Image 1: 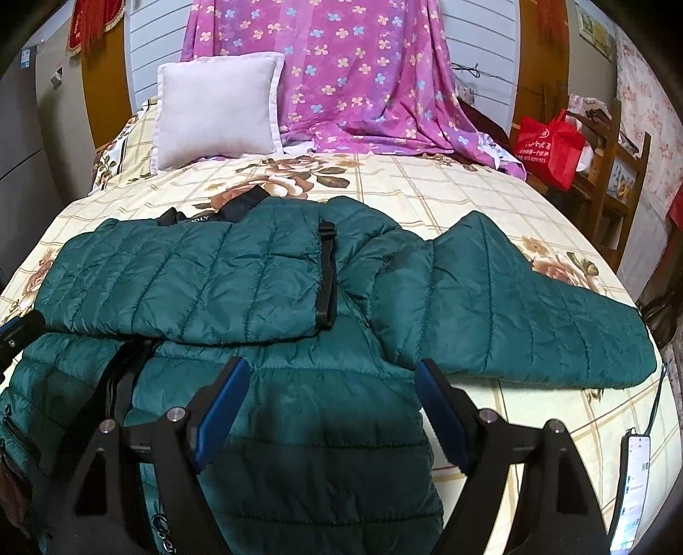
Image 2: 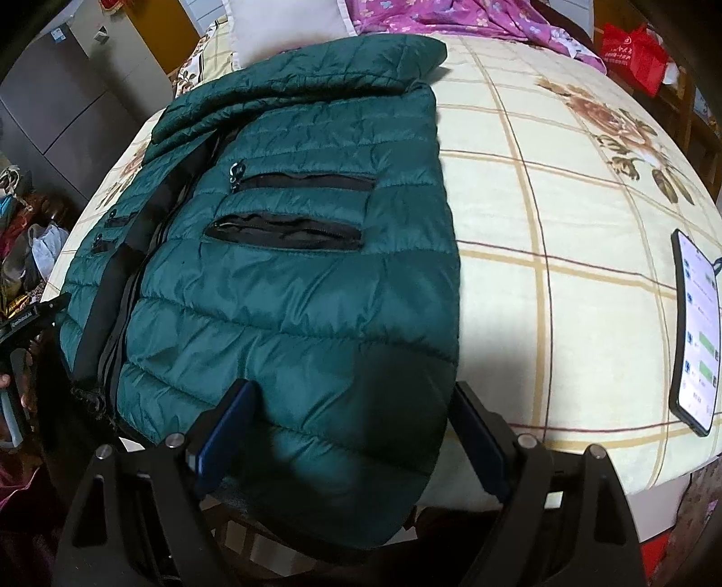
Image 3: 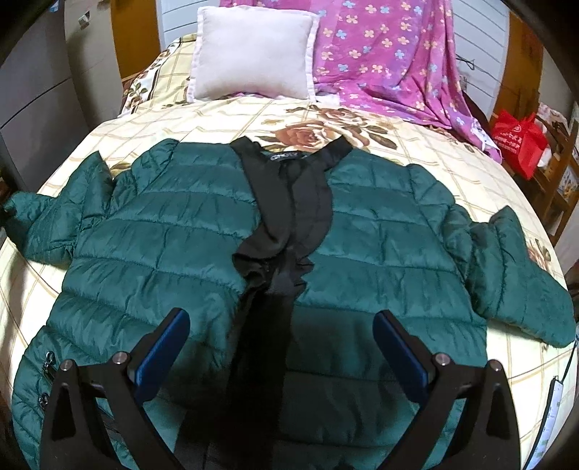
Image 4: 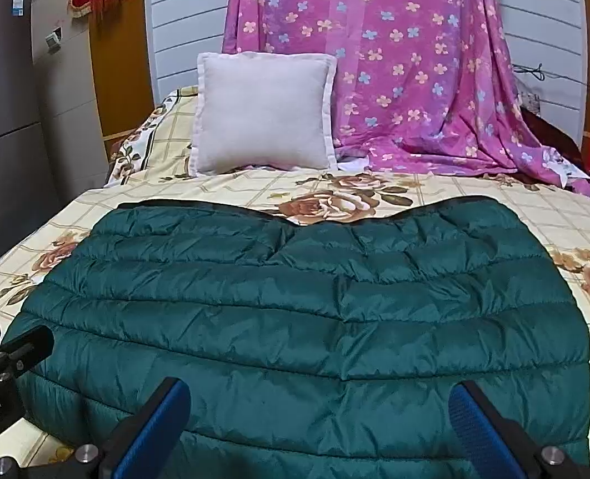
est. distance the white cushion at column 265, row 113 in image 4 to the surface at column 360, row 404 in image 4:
86.4 cm
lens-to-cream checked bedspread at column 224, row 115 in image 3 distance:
43.2 cm
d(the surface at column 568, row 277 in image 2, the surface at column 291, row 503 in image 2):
18.0 cm
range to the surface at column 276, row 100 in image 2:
23.6 cm
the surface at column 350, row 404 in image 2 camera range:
9.6 cm
